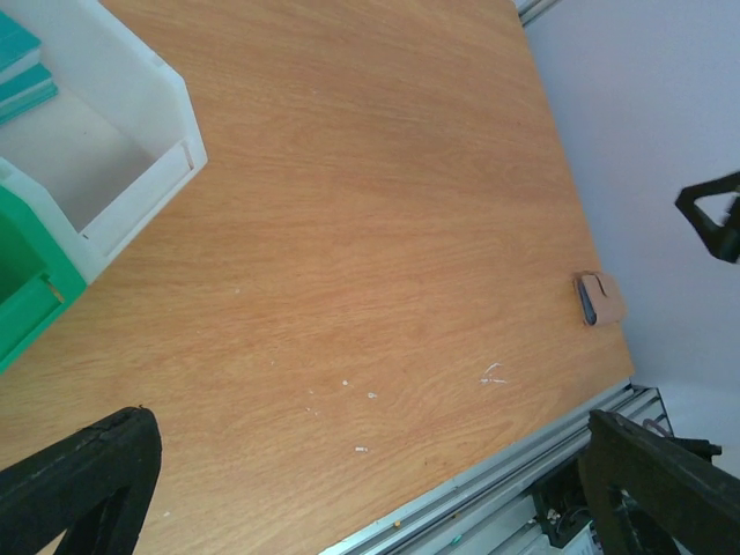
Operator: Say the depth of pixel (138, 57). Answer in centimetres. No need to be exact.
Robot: That's 26 cm.
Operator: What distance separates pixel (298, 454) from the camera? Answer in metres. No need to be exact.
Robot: I'd estimate 0.34 m.
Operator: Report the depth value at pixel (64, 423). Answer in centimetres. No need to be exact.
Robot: About 26 cm from the camera.
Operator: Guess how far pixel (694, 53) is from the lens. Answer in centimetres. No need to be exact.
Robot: That's 68 cm.
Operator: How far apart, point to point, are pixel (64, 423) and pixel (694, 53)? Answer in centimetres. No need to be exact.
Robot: About 89 cm.
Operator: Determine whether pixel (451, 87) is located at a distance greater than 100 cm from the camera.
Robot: No
